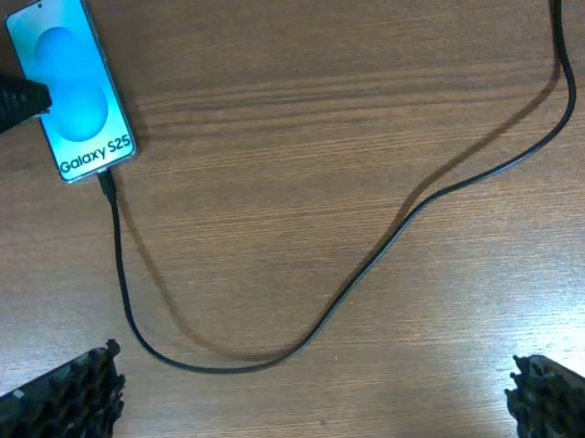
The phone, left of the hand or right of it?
Left, I think.
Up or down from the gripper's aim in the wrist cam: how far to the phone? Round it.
Around 8 centimeters up, I think.
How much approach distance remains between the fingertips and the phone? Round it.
29 centimeters forward.
